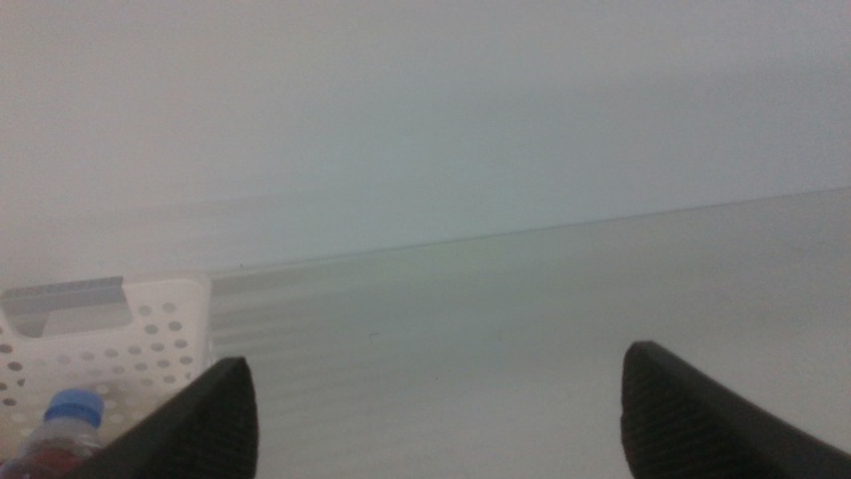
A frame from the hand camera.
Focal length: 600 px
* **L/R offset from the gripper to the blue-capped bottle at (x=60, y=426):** Left 233mm
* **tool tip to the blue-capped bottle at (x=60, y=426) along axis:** 214mm
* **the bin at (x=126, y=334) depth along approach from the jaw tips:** 257mm
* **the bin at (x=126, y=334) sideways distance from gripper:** Left 203mm
